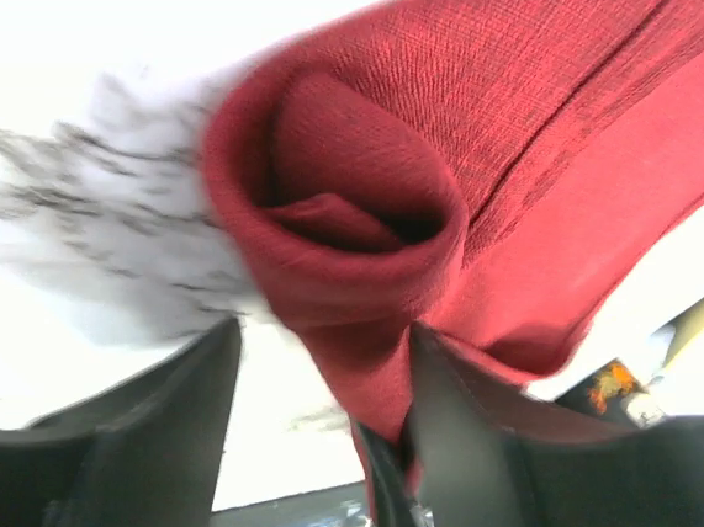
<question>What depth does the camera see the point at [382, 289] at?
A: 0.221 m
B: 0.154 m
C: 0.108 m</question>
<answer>C</answer>
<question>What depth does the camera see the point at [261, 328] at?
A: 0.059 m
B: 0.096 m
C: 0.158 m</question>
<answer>C</answer>
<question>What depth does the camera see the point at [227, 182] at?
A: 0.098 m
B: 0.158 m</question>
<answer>A</answer>
